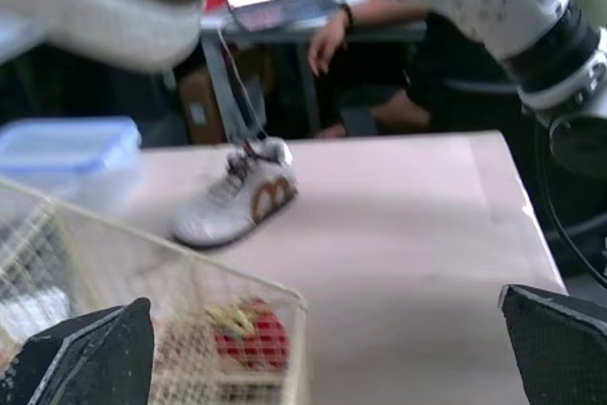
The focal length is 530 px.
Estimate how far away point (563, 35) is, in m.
0.319
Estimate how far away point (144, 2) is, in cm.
28.4
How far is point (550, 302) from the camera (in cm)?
8.8
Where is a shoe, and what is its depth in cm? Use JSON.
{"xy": [257, 185], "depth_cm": 56.0}
